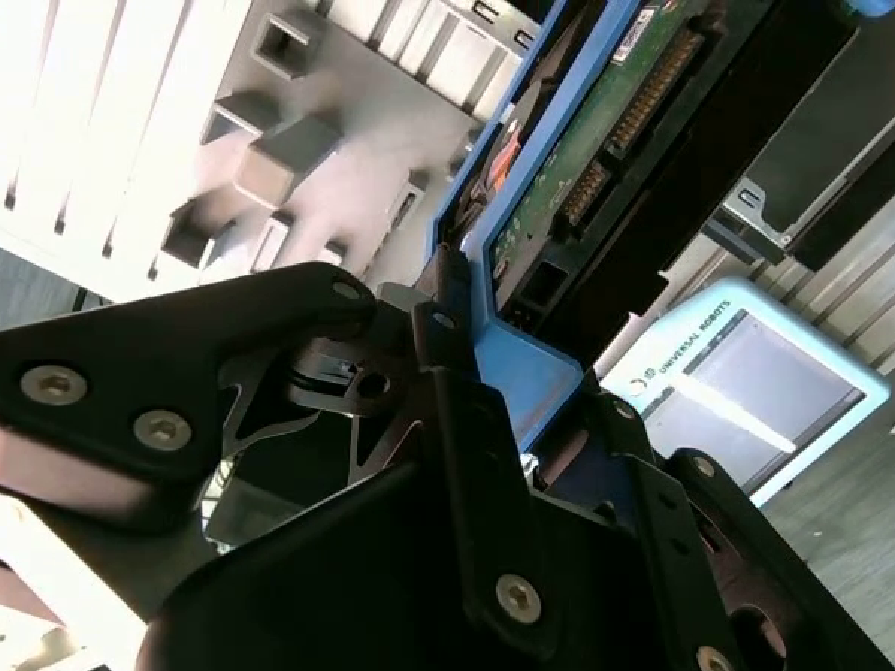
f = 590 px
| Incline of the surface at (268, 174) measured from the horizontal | 5 degrees |
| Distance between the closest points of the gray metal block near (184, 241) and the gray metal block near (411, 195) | 12.4 cm |
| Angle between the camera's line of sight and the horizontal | 61 degrees |
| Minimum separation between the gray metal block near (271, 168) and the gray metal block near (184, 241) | 9.7 cm |
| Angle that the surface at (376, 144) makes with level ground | 3 degrees |
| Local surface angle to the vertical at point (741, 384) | 88 degrees |
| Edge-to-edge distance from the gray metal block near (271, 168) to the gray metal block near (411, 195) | 5.4 cm |
